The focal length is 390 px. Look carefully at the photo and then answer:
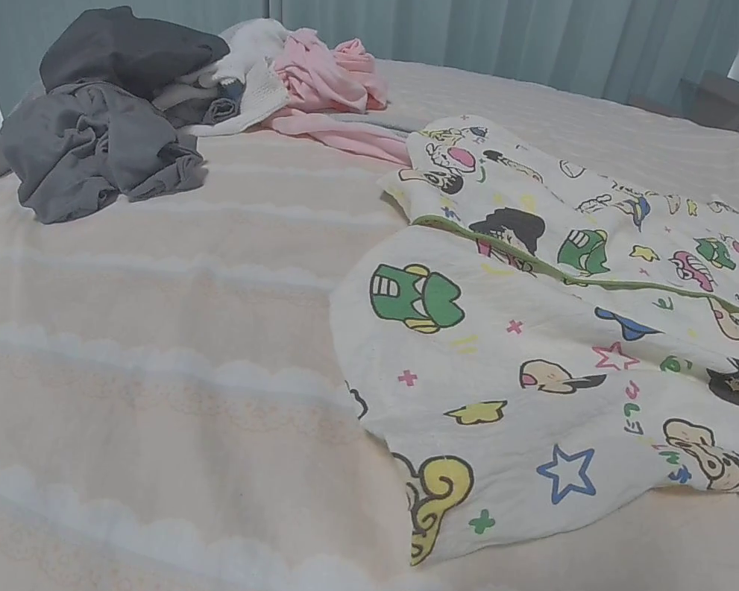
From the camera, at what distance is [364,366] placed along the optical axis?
17.0 cm

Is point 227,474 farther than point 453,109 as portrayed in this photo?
No

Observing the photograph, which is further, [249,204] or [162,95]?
[162,95]

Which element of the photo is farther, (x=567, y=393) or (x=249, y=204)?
(x=249, y=204)

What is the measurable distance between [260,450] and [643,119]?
3.944 ft

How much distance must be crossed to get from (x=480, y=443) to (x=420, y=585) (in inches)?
2.01

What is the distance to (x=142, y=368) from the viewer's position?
0.563 feet

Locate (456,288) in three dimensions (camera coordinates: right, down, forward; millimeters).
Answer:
(45, -5, 202)

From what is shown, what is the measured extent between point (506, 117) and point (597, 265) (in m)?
0.473

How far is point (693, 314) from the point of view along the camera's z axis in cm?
20.9

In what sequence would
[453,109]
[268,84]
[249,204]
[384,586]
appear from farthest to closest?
[453,109]
[268,84]
[249,204]
[384,586]

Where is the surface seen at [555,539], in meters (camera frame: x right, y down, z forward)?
(0.065, 0.083, 0.107)

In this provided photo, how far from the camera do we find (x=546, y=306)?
185mm

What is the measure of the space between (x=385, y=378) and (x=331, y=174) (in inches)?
9.47

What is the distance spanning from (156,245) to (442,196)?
7.62 inches

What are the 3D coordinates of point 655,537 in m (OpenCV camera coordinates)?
(0.110, 0.087, 0.103)

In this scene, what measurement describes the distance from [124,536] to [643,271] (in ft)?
1.067

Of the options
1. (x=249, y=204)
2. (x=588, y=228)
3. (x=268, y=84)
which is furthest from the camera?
(x=268, y=84)

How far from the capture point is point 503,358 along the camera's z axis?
0.559 ft

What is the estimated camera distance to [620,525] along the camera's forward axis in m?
0.108

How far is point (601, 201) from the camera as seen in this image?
33.9 centimetres

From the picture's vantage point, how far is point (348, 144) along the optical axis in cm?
40.8

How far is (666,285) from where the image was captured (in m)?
0.228
